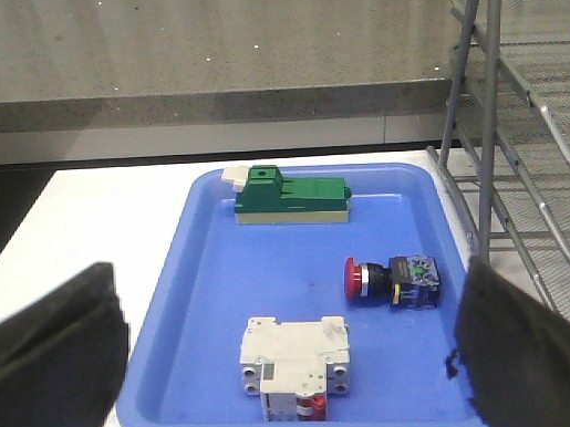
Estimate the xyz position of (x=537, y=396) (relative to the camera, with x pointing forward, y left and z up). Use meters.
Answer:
(0.083, -0.038, -0.028)

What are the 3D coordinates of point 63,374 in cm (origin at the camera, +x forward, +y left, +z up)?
(8.5, 3.3, -2.4)

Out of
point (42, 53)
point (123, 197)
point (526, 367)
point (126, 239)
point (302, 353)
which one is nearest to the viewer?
point (526, 367)

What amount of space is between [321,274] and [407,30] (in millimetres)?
431

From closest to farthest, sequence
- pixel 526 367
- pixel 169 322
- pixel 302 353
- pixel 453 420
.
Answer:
1. pixel 526 367
2. pixel 453 420
3. pixel 302 353
4. pixel 169 322

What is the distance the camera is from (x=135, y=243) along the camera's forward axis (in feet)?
1.84

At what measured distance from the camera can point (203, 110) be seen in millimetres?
646

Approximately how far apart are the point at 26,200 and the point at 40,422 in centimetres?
71.6

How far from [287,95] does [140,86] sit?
0.590ft

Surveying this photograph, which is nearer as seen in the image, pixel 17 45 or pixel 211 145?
pixel 211 145

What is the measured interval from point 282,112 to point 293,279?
23.4cm

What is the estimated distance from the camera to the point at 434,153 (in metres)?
0.65

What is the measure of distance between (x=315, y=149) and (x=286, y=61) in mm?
123

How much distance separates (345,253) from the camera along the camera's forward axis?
52.3cm

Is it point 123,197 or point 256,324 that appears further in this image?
point 123,197

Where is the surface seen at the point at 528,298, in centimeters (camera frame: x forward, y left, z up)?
(8.9, -4.0, -1.4)

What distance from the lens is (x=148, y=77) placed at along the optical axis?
676 mm

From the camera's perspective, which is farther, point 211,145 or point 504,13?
point 211,145

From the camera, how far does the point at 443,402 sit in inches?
15.29

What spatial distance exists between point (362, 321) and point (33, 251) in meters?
0.34

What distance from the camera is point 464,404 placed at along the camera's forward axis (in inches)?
15.14

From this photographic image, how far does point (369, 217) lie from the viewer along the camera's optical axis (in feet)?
1.86

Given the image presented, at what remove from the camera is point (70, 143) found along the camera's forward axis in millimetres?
676
